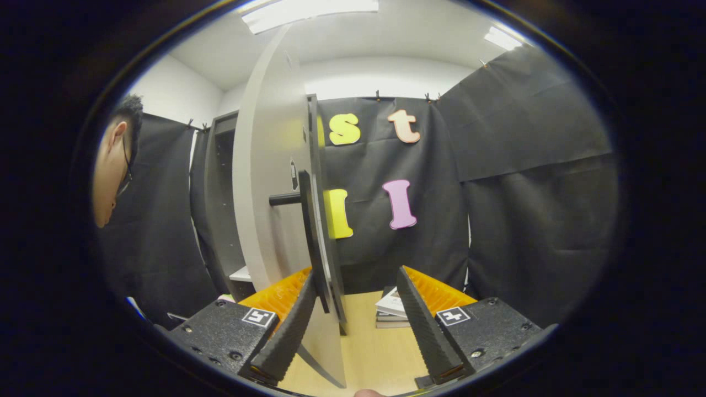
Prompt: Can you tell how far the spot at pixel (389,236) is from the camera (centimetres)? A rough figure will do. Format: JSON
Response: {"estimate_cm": 79}

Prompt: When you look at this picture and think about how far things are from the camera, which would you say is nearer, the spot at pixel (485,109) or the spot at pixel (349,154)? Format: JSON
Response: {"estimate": "spot at pixel (485,109)"}

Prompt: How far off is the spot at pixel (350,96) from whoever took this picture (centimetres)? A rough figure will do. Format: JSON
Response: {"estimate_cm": 89}

